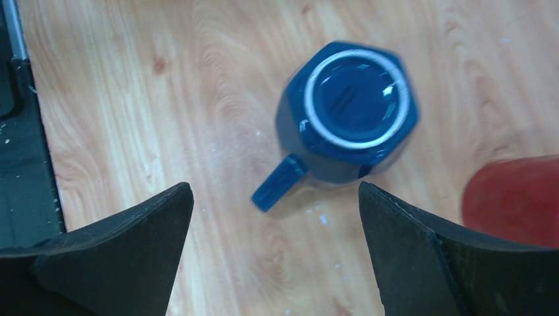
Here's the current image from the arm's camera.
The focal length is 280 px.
Question: gripper goes 39 millimetres forward, fingertips past the blue mug?
A) No
B) Yes
Answer: B

Question: On the screen, to get to the blue mug, which vertical direction does the handle need to take?
A) down
B) up
Answer: B

Question: Which way along the left-right axis of the frame is the hand from the blue mug?
A) left
B) right
Answer: A

Question: Which sideways direction, as seen in the image, moves the gripper away from the handle?
A) left
B) right
Answer: A

